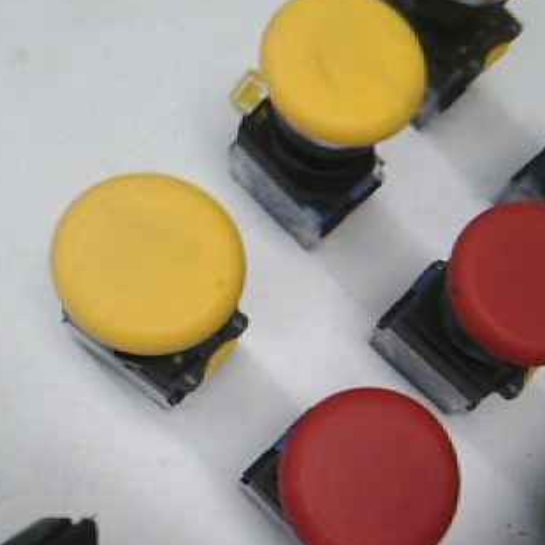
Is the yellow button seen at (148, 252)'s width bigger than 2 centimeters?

yes

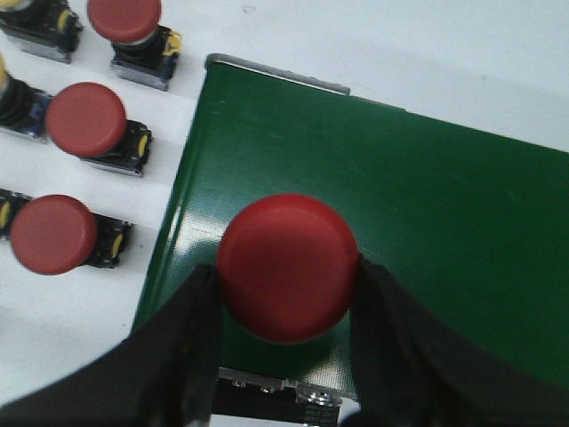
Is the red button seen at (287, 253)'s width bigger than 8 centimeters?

no

